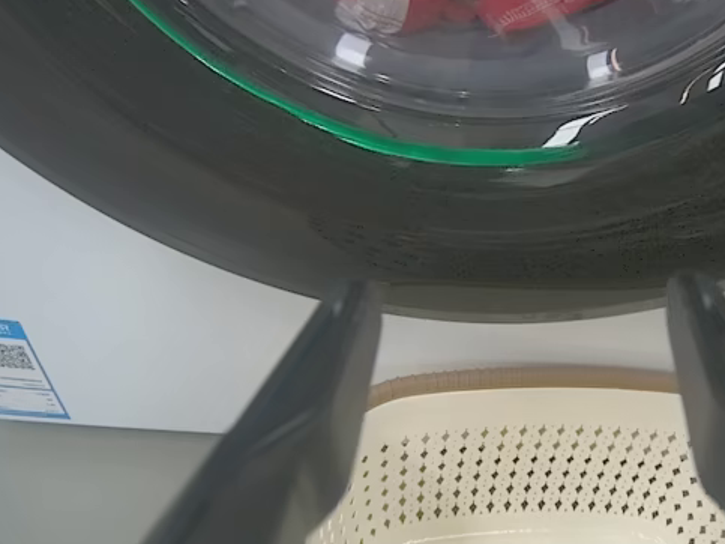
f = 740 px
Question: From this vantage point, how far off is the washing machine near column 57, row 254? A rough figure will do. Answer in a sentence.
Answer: The distance between the lens and the washing machine near column 57, row 254 is 417 mm.

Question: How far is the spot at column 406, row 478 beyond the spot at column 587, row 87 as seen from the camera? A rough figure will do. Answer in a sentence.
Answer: Relative to the camera, the spot at column 406, row 478 is deeper than the spot at column 587, row 87 by 170 mm.

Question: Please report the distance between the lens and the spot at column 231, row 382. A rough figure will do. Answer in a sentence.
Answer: From where the picture was taken, the spot at column 231, row 382 is about 497 mm away.

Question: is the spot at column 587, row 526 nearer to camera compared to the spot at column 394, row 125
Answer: No.

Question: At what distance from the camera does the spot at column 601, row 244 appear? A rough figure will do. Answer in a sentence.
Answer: The distance from the camera to the spot at column 601, row 244 is 302 mm.

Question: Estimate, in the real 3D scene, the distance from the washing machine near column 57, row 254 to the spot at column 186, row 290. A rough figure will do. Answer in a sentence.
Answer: The washing machine near column 57, row 254 and the spot at column 186, row 290 are 66 mm apart.

